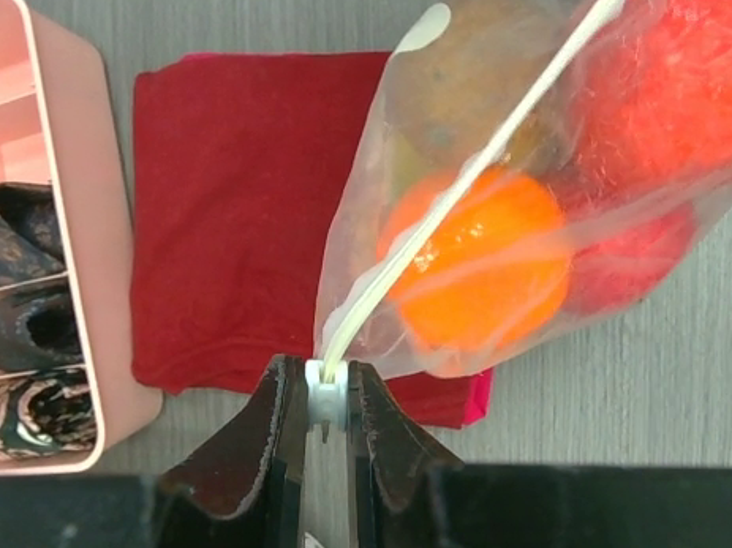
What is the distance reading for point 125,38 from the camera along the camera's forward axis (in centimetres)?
44.5

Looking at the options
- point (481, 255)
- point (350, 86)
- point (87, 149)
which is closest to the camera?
point (481, 255)

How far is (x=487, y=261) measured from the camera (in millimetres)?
202

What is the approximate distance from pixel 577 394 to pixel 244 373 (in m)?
0.210

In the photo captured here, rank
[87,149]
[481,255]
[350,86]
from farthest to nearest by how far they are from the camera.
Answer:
1. [87,149]
2. [350,86]
3. [481,255]

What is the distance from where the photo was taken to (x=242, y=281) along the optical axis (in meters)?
0.394

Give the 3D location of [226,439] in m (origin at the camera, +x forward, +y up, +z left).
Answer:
(0.092, -0.025, 0.021)

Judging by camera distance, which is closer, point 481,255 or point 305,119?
point 481,255

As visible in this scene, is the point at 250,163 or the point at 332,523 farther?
the point at 332,523

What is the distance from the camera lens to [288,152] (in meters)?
0.376

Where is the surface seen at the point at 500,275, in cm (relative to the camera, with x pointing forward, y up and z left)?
(20.4, -0.1, -4.4)

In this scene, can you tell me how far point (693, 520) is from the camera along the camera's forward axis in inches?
1.31

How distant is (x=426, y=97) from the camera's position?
20.8 centimetres

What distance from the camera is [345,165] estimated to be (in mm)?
369

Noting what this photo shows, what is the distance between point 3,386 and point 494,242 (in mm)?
362

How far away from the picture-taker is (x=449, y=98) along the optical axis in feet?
0.668

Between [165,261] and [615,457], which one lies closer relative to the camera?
[615,457]

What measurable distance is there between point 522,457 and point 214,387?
206mm

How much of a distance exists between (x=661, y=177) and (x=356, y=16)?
256 mm

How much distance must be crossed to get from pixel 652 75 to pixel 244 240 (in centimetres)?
26.1

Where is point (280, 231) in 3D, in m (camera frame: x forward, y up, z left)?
(0.384, 0.026, 0.053)

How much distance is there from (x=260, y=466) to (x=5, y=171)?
0.481m

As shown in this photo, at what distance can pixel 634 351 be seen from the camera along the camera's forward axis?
0.365 metres
